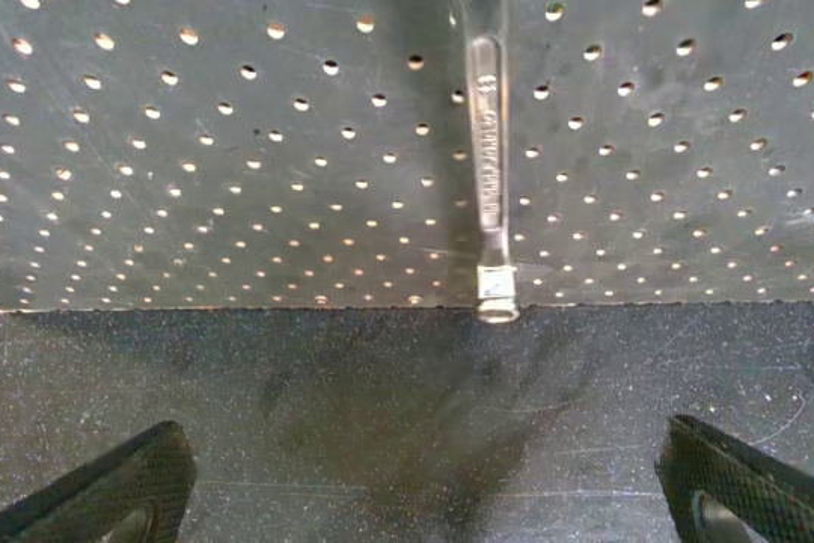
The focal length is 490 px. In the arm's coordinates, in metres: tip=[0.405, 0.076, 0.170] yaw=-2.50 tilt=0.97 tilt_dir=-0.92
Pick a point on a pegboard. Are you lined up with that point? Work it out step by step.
Pegboard: pixel (168, 151)
Going straight down, the gripper lands at: (435, 506)
Error right in the picture: about -0.099 m
Error up in the picture: about 0.106 m
Picture right, in the arm's axes = (cos(yaw), sin(yaw)) = (cos(-2.50), sin(-2.50)) = (-0.801, -0.598)
Picture up, in the arm's axes = (-sin(yaw), cos(yaw)) = (0.598, -0.801)
Move = error right * picture right + error up * picture up = -0.099 * (-0.801, -0.598) + 0.106 * (0.598, -0.801) = (0.143, -0.026) m
Goal = tip + move = (0.405, 0.076) + (0.143, -0.026) = (0.548, 0.050) m
Distance to move = sqrt(0.143^2 + (-0.026)^2) = 0.145 m
Lined up (within 0.02 m)? 0.145 >= 0.02, so no
